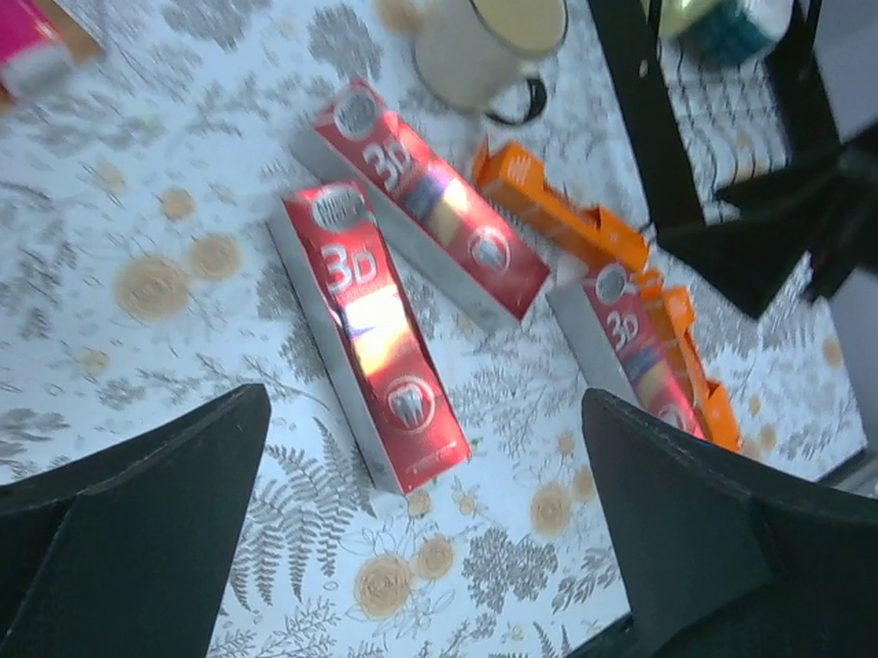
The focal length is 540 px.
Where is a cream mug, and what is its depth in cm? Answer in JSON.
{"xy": [476, 47], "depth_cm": 36.8}
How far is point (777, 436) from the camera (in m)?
0.574
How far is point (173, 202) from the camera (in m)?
0.328
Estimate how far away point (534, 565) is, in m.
0.409
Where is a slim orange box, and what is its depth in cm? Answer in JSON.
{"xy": [508, 177], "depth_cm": 41.0}
